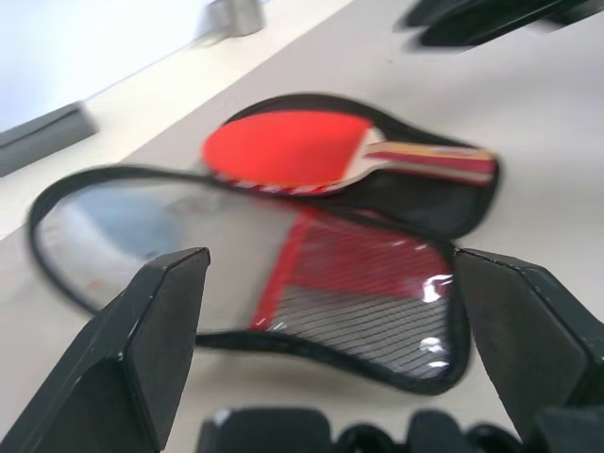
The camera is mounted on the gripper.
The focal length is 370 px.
**Question:** Using depth, how far is the spot at pixel 487,324 from the spot at pixel 333,176?
[A] 0.124 m
[B] 0.202 m
**Answer:** B

**Question:** what is distance of the spot at pixel 161,279 to the camera
[A] 0.044 m
[B] 0.073 m
**Answer:** B

**Question:** please estimate depth for the spot at pixel 144,342
[A] 0.034 m
[B] 0.063 m
[C] 0.118 m
[D] 0.219 m
**Answer:** B

**Question:** Is the spot at pixel 169,303 further away from the camera than the spot at pixel 36,127?
[A] Yes
[B] No
**Answer:** B

**Question:** Give me the depth of the spot at pixel 487,324.
[A] 0.045 m
[B] 0.084 m
**Answer:** B

**Question:** How much distance separates the camera from the spot at pixel 333,176?
[A] 0.276 m
[B] 0.138 m
**Answer:** A

